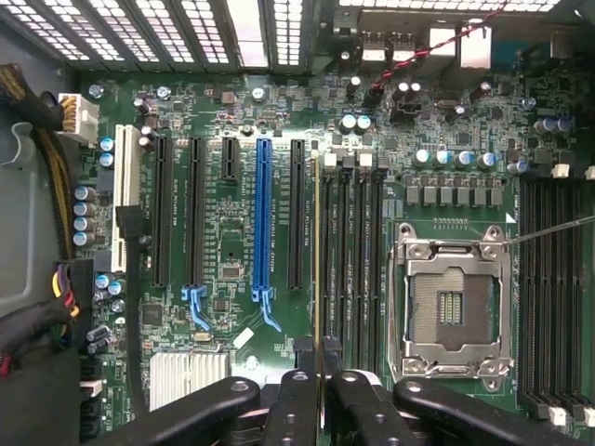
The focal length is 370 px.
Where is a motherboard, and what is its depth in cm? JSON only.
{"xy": [463, 171], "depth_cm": 22.7}
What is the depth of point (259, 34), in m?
0.184
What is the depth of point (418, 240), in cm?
22.3
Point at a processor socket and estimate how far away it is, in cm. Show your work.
Position in the image: (451, 301)
Endpoints: (449, 377), (452, 240)
Span in the image = sqrt((452 - 449)^2 + (377 - 240)^2) = 137 px
Physical span: about 8.3 cm
Distance = focal length * physical span / span in the image = 370 * 8.3 / 137 = 22.4 cm
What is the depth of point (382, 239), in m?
0.225
